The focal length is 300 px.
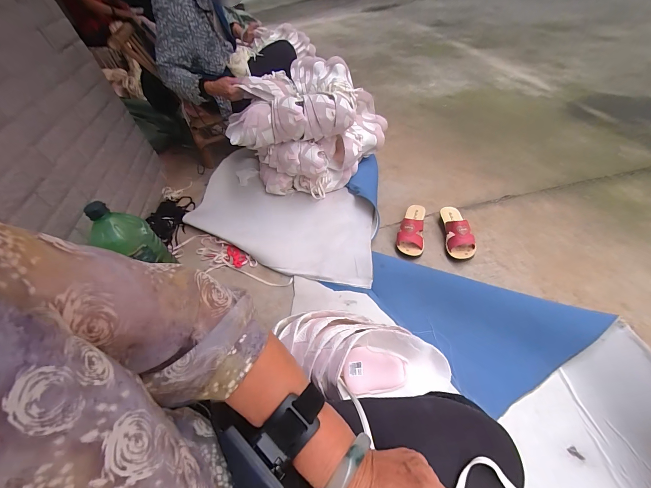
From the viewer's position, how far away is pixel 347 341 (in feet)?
1.693

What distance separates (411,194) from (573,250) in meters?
0.527

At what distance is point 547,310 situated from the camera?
68.7 centimetres

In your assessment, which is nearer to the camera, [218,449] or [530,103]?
[218,449]

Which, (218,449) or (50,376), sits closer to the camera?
(50,376)

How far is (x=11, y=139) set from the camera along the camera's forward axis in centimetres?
73.2

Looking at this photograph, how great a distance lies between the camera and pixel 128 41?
1225 mm

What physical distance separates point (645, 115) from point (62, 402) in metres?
2.303

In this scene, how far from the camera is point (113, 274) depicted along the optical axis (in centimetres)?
21.3

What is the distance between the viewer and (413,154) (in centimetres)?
137.5

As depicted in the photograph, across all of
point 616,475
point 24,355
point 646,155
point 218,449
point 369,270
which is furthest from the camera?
point 646,155

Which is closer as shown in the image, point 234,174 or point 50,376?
point 50,376

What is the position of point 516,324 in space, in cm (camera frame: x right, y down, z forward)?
(44.6, 18.8, 69.3)

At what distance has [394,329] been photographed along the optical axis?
0.531m

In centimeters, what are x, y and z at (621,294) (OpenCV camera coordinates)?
(79.3, 13.5, 79.8)

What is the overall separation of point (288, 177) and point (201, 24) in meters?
0.634

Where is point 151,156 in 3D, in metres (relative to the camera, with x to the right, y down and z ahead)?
(-0.816, -0.409, 1.395)

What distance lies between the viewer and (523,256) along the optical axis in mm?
912

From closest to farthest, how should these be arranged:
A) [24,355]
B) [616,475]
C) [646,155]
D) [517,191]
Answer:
[24,355]
[616,475]
[517,191]
[646,155]

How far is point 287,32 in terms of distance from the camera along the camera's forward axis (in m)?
1.359

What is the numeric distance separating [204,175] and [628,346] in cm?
161.6

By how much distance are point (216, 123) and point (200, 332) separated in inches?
53.11

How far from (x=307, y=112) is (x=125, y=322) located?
0.920 m
